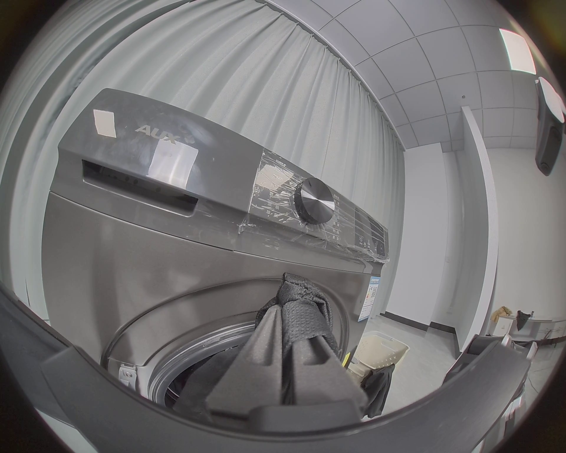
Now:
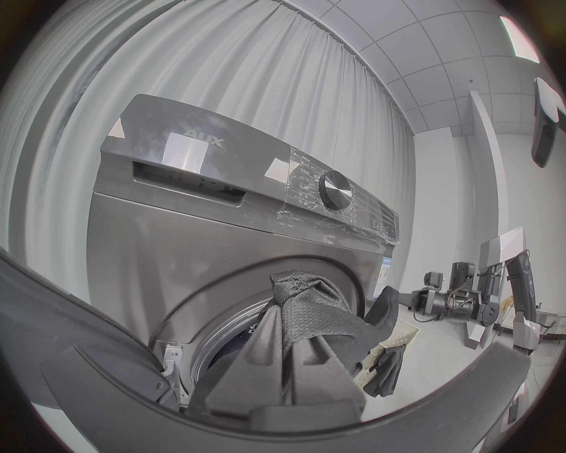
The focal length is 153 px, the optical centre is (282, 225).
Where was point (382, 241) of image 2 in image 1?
[369, 259]
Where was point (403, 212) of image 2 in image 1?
[392, 228]
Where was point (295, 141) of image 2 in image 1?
[284, 151]
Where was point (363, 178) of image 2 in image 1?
[352, 193]
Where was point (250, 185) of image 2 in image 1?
[206, 192]
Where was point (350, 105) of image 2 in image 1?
[342, 118]
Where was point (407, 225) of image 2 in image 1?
[395, 239]
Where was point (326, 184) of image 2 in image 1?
[303, 193]
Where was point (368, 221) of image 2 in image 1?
[353, 237]
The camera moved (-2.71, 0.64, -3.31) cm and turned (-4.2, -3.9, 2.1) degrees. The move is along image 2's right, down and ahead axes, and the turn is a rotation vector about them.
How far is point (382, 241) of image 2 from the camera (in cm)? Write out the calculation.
In image 1: (369, 259)
Lens distortion: too large to triangulate
Depth by eye ≈ 32.9 cm
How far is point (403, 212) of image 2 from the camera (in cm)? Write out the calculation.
In image 1: (392, 228)
Lens distortion: too large to triangulate
Depth by eye ≈ 165.2 cm
